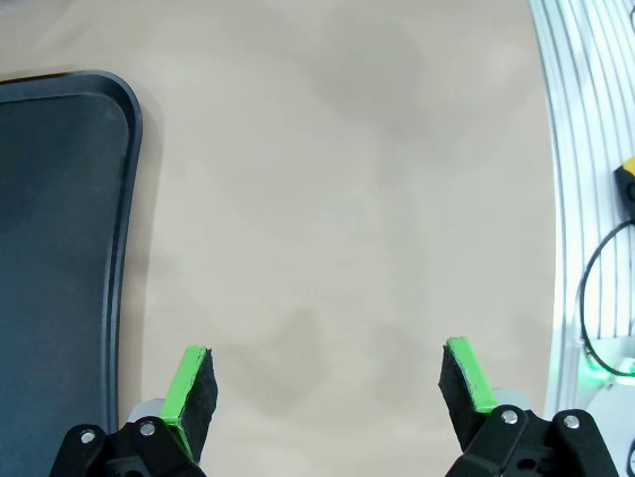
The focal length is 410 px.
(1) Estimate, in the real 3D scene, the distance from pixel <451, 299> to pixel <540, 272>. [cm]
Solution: 7.6
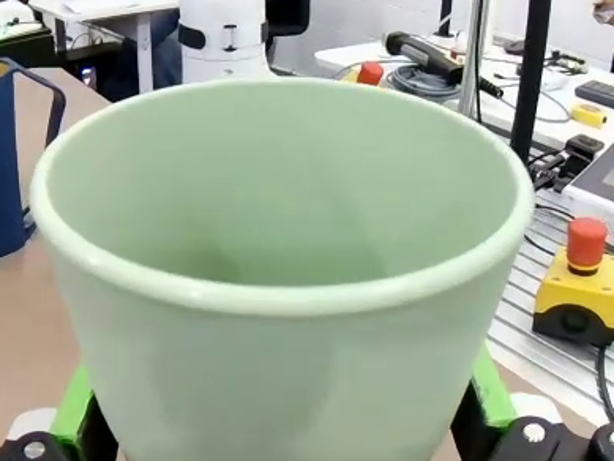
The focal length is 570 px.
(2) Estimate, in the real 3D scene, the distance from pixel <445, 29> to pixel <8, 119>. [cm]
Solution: 124.8
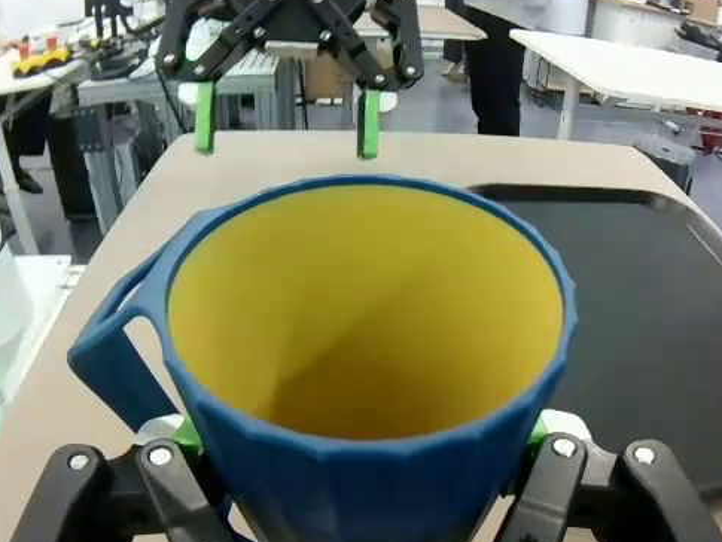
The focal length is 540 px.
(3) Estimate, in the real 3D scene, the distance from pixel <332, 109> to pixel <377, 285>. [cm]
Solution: 335.4
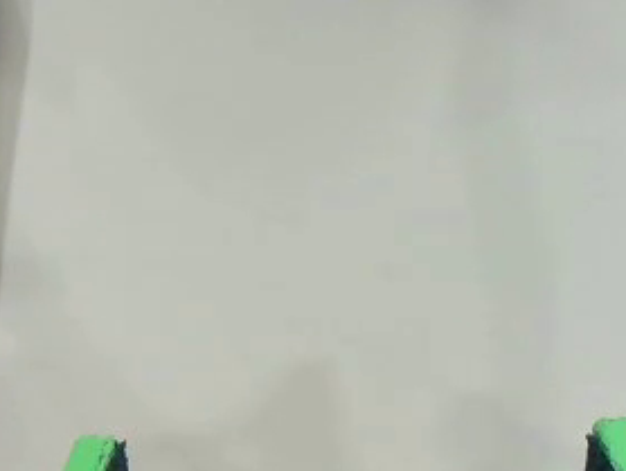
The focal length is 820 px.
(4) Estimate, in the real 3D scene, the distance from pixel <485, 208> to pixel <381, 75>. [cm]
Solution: 5.7
